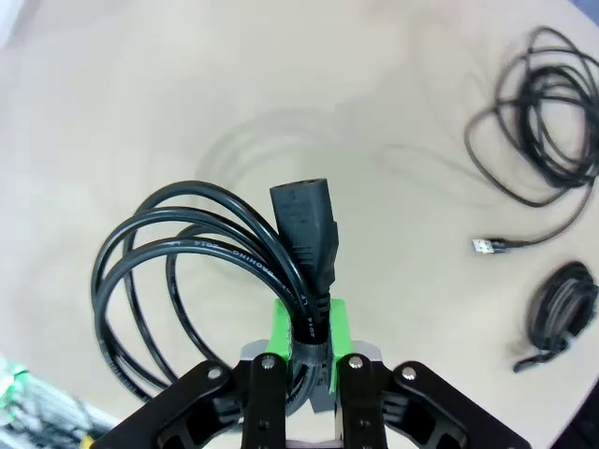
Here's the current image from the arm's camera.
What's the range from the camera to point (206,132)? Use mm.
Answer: It's 240 mm away.
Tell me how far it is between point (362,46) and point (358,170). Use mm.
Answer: They're about 97 mm apart.
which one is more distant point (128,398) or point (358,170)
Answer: Farther: point (128,398)
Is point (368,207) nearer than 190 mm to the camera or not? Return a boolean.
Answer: False
